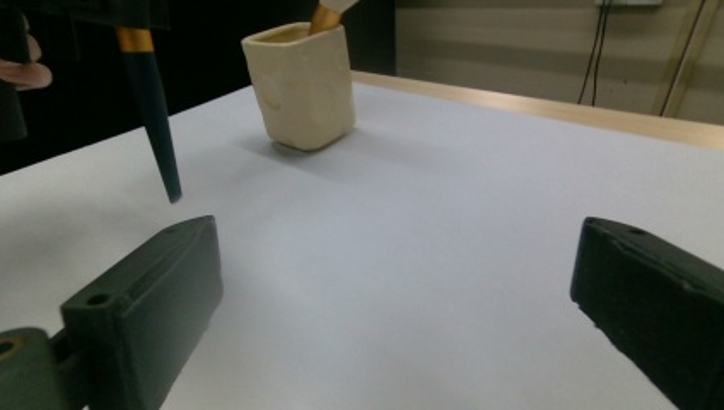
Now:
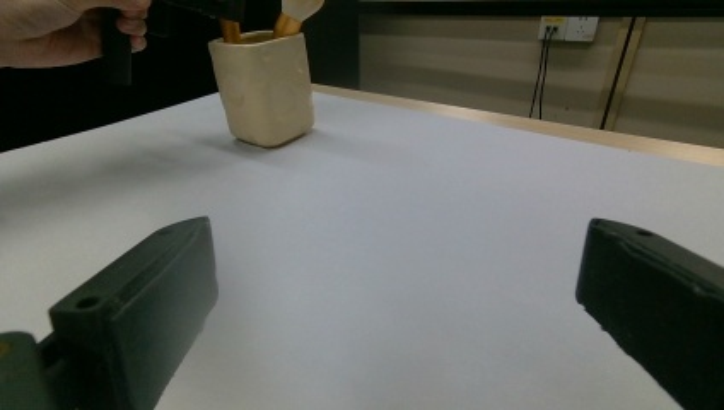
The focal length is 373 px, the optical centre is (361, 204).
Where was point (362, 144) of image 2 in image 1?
[408, 146]
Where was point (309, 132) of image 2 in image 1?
[350, 132]
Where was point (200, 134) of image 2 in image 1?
[237, 135]
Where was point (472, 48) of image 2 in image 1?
[518, 19]
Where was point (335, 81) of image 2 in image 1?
[371, 60]
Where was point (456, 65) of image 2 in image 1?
[500, 38]
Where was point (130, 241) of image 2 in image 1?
hidden
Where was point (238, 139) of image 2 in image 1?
[276, 142]
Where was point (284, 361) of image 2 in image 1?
out of view
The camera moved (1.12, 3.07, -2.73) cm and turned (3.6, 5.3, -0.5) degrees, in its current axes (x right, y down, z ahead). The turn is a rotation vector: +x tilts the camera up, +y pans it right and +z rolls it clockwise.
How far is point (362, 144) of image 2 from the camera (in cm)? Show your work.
In image 1: (408, 146)
Lens distortion: small
Without the rotation = (408, 146) rotated by (-3.6, -5.3, 0.5) degrees = (373, 170)
Shift in y = 170 − 144 = 26 px
Pixels from centre = 170 − 204 = -34 px
Depth = (focal length × move down − pixels from centre × move ahead) / shift = (373 × 3.07 − (-34) × (-2.73)) / 26 = (1145.11 − 92.82) / 26 = 1052.29 / 26 = 40.5 cm
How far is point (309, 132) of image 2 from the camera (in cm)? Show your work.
In image 1: (350, 132)
Lens distortion: small
Without the rotation = (350, 132) rotated by (-3.6, -5.3, 0.5) degrees = (316, 155)
Shift in y = 155 − 132 = 23 px
Pixels from centre = 155 − 204 = -49 px
Depth = (focal length × move down − pixels from centre × move ahead) / shift = (373 × 3.07 − (-49) × (-2.73)) / 23 = (1145.11 − 133.77) / 23 = 1011.34 / 23 = 44.0 cm
